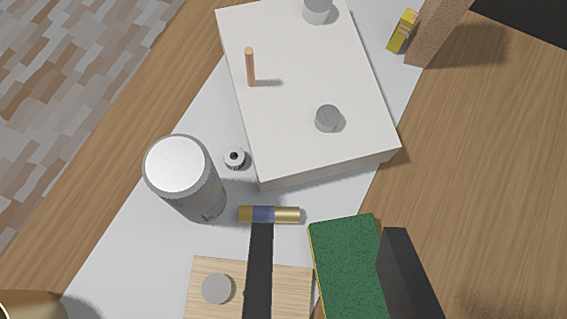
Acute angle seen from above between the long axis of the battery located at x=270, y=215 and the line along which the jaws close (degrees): 1
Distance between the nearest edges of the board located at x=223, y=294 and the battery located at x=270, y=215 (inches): 1.5
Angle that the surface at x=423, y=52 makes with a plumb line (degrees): 0
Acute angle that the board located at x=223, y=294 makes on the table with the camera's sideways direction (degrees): 6
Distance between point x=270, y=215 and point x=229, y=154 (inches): 3.2
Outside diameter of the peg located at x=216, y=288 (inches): 1.2
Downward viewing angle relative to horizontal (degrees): 72
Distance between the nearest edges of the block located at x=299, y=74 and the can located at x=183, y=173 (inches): 1.4
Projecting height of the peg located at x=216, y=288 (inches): 0.4
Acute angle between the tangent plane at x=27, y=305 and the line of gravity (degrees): 1
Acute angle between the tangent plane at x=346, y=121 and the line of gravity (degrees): 90
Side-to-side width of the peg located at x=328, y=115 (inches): 1.0
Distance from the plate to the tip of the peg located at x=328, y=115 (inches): 0.6
